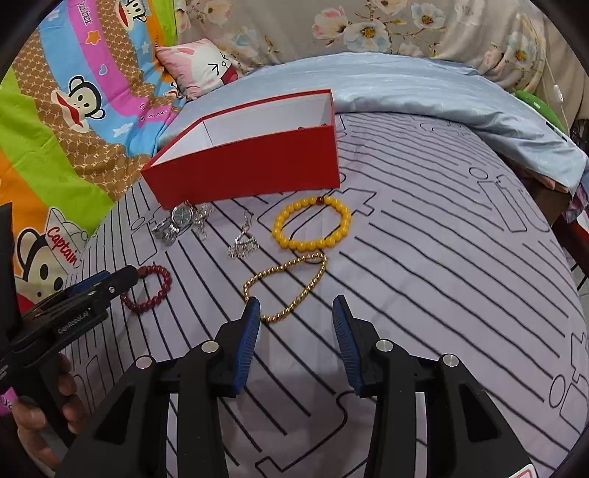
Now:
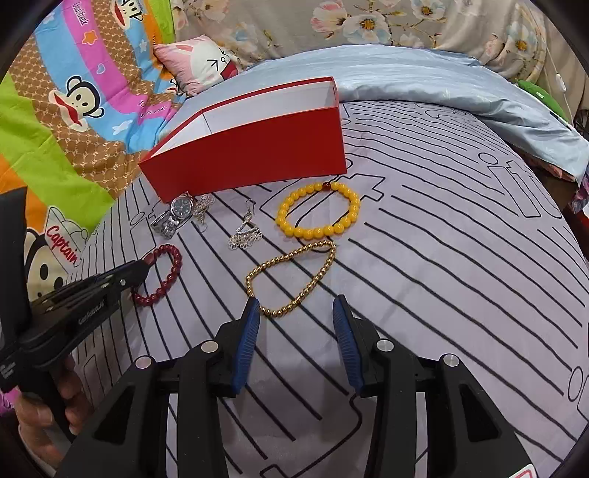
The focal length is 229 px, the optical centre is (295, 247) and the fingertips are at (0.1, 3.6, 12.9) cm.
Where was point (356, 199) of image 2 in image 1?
[347, 214]
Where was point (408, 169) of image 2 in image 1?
[398, 184]
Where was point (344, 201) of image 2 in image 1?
[336, 215]
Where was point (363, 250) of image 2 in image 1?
[352, 263]
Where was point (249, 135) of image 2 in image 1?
[248, 149]
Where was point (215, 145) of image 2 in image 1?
[215, 158]
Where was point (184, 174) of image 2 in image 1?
[185, 184]
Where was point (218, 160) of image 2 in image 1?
[218, 172]
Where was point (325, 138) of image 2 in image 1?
[320, 154]
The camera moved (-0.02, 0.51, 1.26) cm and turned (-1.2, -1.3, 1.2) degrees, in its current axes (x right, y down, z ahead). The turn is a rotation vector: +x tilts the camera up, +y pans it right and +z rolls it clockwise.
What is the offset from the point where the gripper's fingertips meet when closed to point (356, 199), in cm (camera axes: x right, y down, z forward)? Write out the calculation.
Same point in image 1: (347, 214)
Lens distortion: small
Without the rotation = (347, 214) rotated by (1.2, 1.3, -1.2) degrees = (352, 208)
Shift in y = 208 - 199 = 9 px, too small to triangulate
Estimated depth ≈ 16.9 cm
Right of the camera ≈ 4.7 cm
Down from the camera ≈ -3.7 cm
Offset = (right, down, depth) - fingertips = (4.7, -3.7, 16.9) - (0.1, 3.6, 12.9) = (4.6, -7.3, 4.0) cm
Between the fingers? no
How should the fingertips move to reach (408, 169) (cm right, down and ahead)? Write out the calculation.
Same point in image 1: (398, 184)
Lens distortion: too large to triangulate
Estimated depth ≈ 18.6 cm
Right of the camera ≈ 10.5 cm
Down from the camera ≈ -7.3 cm
Offset = (right, down, depth) - fingertips = (10.5, -7.3, 18.6) - (0.1, 3.6, 12.9) = (10.4, -10.9, 5.7) cm
Between the fingers? no
